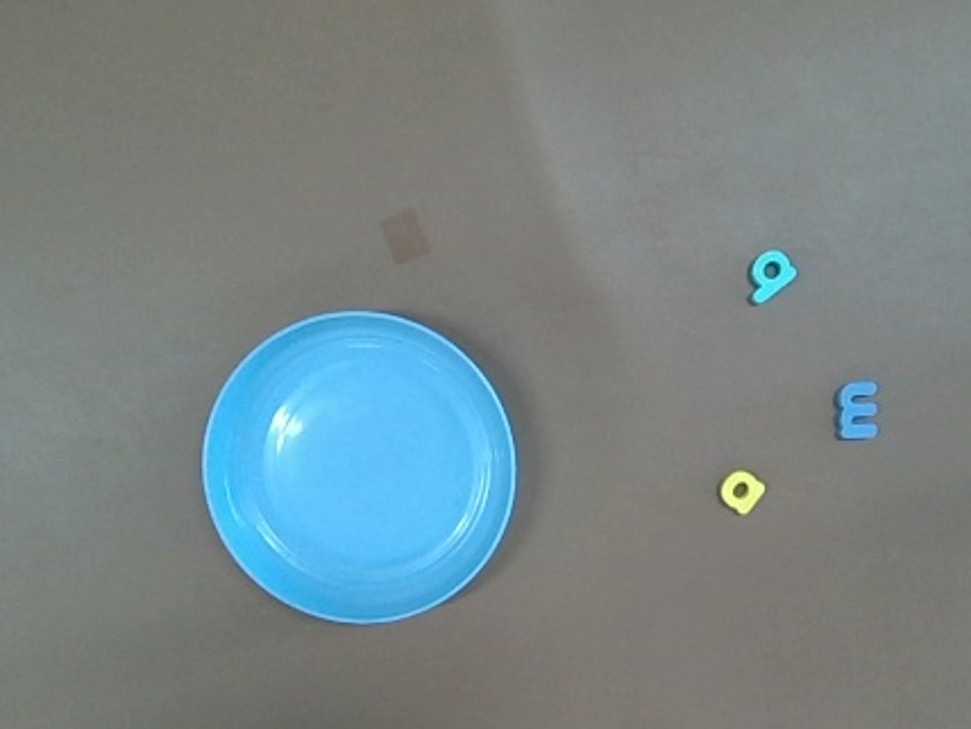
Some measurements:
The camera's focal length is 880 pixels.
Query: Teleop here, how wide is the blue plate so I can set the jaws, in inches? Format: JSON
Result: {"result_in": 7.8}
